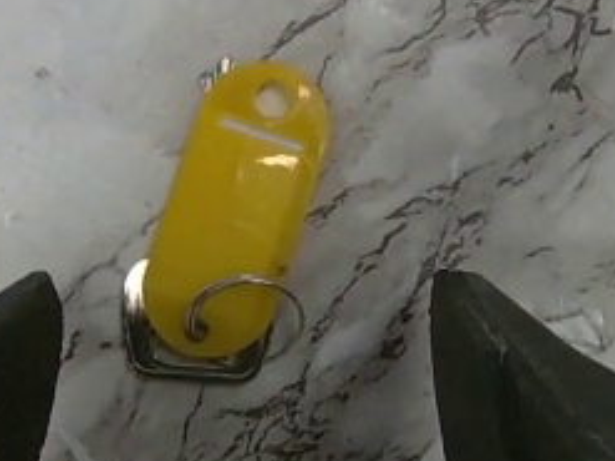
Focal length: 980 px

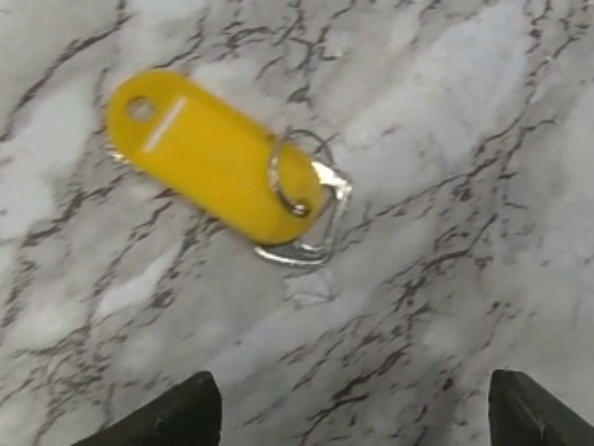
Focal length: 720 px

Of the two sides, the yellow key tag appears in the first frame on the left.
